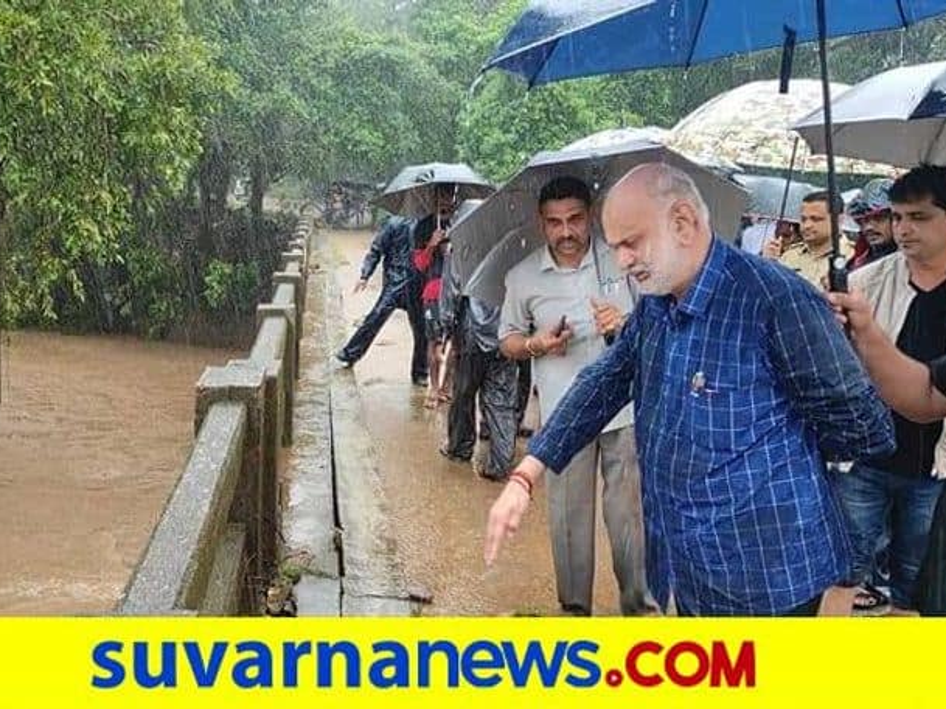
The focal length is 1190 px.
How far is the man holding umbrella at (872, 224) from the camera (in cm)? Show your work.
Endpoints: (873, 179), (871, 262)
Real span ≈ 33.9 cm
Span in pixels = √((873 - 871)² + (262 - 179)²) = 83 px
Distance from the camera = focal length · real span / span in pixels = 1190 · 33.9 / 83 = 486.0 cm
